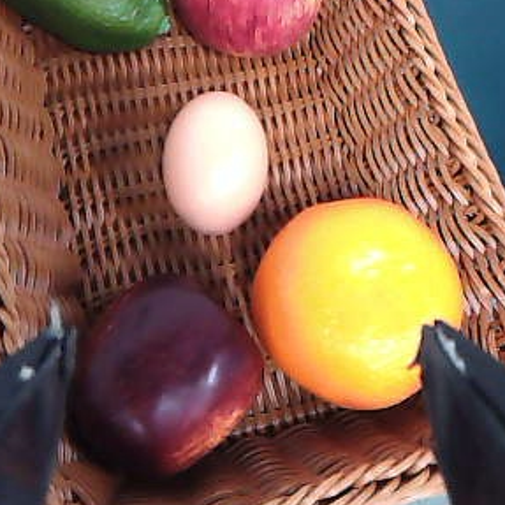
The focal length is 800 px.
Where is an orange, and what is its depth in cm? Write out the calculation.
Pixel: (356, 275)
Edge pixels: (302, 383), (408, 213)
Size in pixels = sqrt((408 - 302)**2 + (383 - 213)**2) = 200 px
Actual size ~ 7.3 cm
Distance = focal length * actual size / size in pixels = 800 * 7.3 / 200 = 29.2 cm
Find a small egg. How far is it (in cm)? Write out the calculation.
Pixel: (215, 152)
Edge pixels: (215, 92), (215, 233)
Size in pixels = 233 - 92 = 141 px
Actual size ~ 5.8 cm
Distance = focal length * actual size / size in pixels = 800 * 5.8 / 141 = 32.9 cm
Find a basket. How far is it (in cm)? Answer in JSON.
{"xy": [58, 129], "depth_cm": 35.3}
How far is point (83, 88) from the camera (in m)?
0.364
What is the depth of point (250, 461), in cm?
29.1
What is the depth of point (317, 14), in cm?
38.6
